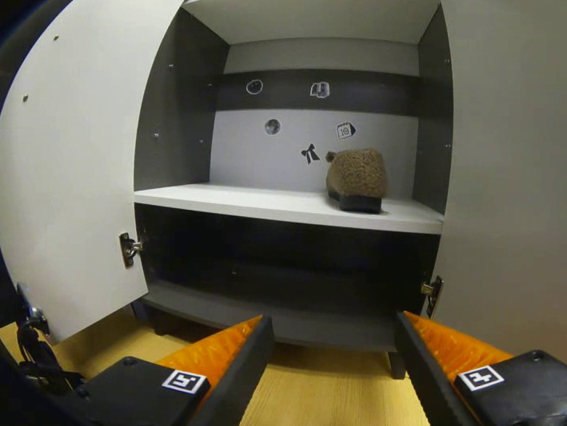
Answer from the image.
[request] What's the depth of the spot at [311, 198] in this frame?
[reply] about 419 mm
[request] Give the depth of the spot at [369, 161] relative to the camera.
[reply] about 289 mm
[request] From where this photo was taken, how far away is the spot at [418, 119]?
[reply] about 470 mm
